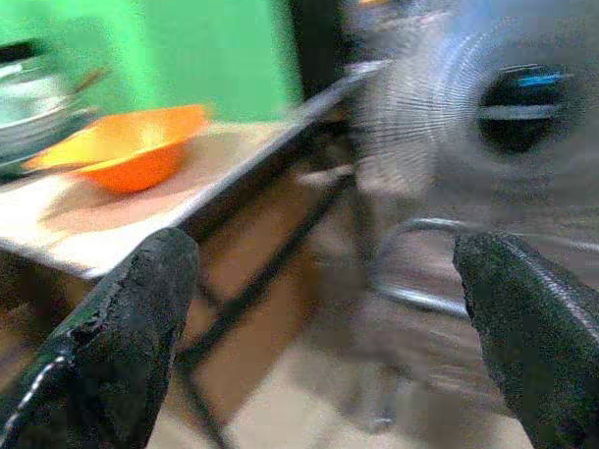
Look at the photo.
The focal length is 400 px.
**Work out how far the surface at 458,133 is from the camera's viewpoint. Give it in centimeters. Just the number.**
46.2

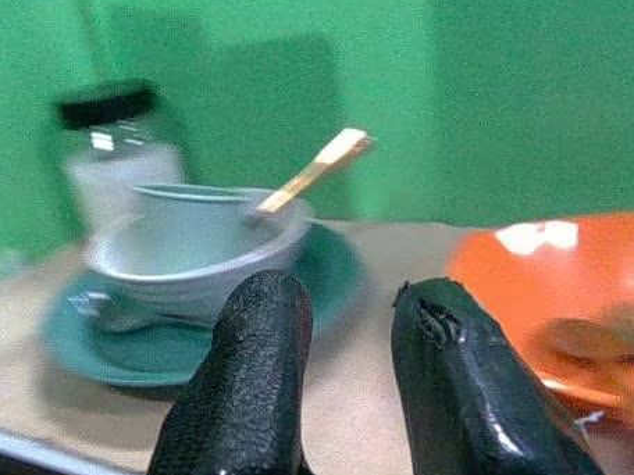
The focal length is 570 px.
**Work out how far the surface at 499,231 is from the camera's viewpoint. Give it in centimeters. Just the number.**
36.0

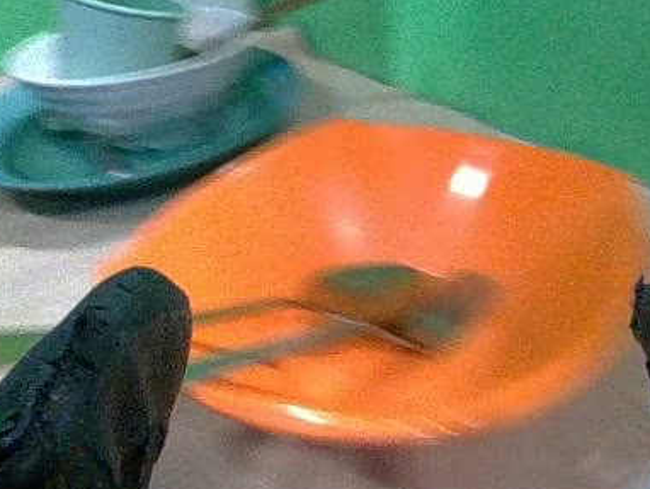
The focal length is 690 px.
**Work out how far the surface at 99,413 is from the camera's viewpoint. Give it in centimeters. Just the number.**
7.2

